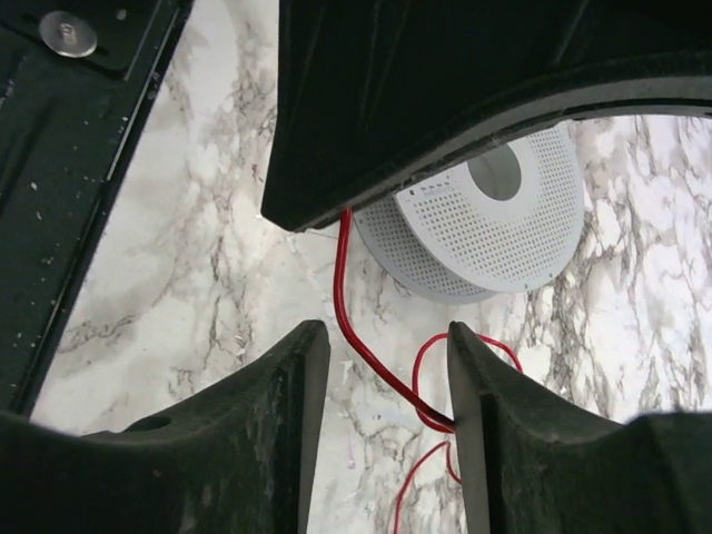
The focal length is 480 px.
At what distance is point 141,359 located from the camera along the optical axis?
0.30 meters

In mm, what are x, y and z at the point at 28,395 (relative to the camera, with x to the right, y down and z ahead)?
(-177, 70, 277)

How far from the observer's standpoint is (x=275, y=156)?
0.13 m

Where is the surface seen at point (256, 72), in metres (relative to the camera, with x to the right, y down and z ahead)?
(-0.074, -0.147, 0.373)

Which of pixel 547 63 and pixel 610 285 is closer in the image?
pixel 547 63

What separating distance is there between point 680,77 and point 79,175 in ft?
1.07

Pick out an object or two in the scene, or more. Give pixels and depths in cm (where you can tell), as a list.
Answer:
- white perforated spool [508,223]: 36.2 cm
- wire [339,279]

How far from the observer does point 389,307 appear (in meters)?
0.38

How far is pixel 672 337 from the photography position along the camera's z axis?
1.740 ft

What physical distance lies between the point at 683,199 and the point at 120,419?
67.0 cm

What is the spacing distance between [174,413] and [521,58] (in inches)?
3.42

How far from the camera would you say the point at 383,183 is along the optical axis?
0.378 ft

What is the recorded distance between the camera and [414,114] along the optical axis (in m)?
0.10

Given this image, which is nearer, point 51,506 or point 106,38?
point 51,506

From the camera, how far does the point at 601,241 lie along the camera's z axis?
0.51m

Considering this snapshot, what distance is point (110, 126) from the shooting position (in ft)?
1.06

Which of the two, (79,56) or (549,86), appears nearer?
(549,86)

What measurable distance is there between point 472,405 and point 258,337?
0.27 meters
